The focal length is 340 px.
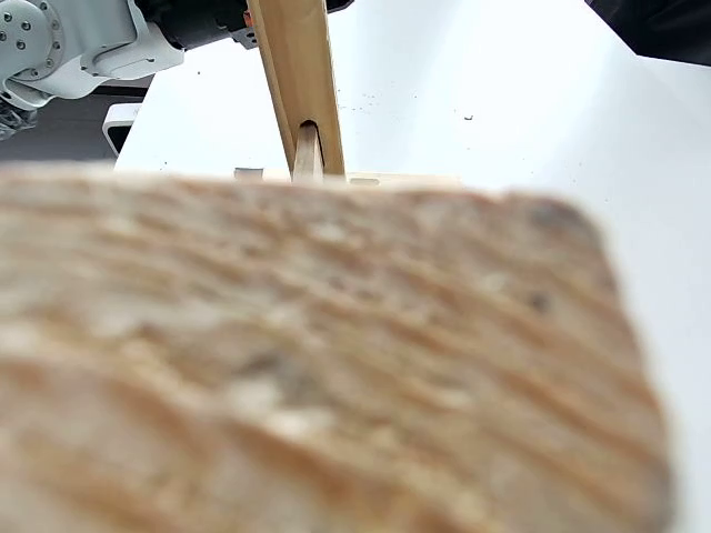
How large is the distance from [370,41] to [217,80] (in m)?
0.25

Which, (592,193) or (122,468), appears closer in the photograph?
(122,468)

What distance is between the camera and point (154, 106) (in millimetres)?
406

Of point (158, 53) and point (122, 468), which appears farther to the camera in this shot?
point (158, 53)

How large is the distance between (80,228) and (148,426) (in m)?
0.09

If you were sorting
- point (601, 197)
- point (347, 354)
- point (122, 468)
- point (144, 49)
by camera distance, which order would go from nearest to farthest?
point (122, 468) < point (347, 354) < point (144, 49) < point (601, 197)

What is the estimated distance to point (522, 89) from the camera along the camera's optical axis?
494 millimetres

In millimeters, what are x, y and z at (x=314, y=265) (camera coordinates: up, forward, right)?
(8, 120, -11)

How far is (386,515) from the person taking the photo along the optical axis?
2.53 inches

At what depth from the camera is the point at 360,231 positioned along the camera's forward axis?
0.15 meters

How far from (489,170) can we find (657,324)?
0.742ft

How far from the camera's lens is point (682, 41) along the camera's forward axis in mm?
705

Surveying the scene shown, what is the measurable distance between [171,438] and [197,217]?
93mm

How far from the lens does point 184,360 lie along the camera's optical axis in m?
0.08

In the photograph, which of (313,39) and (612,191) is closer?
(313,39)

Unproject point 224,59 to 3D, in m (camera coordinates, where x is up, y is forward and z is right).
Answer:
(0.317, 0.470, -0.166)

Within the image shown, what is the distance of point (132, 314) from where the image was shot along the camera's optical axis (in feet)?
0.29

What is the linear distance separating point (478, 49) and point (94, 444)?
0.68 metres

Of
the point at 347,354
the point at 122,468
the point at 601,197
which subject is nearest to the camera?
the point at 122,468

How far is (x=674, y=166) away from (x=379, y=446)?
0.58m

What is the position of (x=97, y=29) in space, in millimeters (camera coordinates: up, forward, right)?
(159, 205, -152)

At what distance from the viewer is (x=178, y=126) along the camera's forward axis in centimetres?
39.1

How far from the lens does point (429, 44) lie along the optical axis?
21.23 inches
